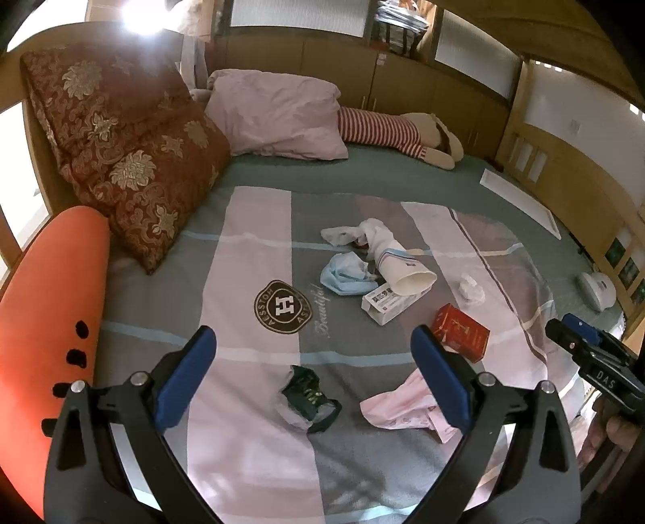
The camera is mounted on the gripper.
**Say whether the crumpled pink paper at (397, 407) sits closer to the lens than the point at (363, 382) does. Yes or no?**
Yes

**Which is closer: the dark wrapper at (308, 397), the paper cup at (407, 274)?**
dark wrapper

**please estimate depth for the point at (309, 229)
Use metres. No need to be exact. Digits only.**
0.46

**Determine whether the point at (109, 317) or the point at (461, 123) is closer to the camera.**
point at (109, 317)

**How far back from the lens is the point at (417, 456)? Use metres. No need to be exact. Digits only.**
0.19

